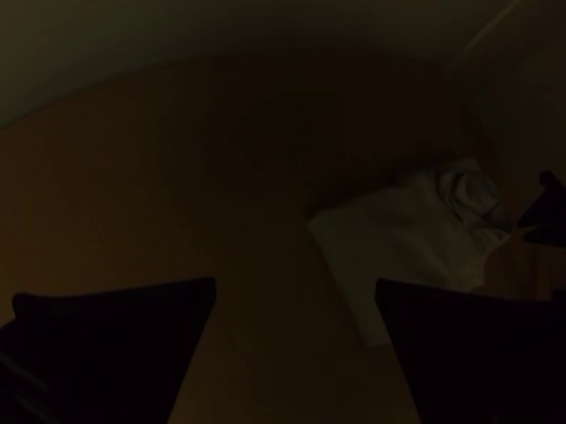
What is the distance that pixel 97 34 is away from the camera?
217 mm

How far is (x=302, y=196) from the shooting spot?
313 millimetres

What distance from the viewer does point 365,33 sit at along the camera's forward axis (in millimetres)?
462

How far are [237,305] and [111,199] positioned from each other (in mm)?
169

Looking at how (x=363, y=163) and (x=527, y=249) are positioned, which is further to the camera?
(x=527, y=249)

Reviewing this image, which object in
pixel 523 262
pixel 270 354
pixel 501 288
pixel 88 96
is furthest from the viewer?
pixel 523 262

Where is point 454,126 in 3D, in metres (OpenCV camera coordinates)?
(0.405, -0.206, 0.530)

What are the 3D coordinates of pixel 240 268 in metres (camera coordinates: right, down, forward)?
(-0.041, 0.055, 0.261)

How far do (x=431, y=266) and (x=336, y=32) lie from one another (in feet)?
1.46

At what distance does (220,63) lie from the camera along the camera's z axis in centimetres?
36.2

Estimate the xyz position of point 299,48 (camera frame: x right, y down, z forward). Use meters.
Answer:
(0.028, -0.307, 0.441)

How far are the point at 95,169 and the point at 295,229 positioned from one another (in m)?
0.24

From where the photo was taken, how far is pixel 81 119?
0.26 m

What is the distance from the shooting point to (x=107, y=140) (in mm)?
261

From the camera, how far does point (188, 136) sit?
11.69 inches

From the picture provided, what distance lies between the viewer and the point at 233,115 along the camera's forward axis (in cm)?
32.8

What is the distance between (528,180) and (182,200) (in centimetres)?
82.7

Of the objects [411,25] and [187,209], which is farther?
[411,25]

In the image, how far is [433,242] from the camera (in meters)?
0.30

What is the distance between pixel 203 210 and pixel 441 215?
0.29 meters

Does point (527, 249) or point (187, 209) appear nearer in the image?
point (187, 209)

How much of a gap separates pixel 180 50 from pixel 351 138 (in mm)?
287

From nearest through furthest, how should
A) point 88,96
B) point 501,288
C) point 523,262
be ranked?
point 88,96 < point 501,288 < point 523,262
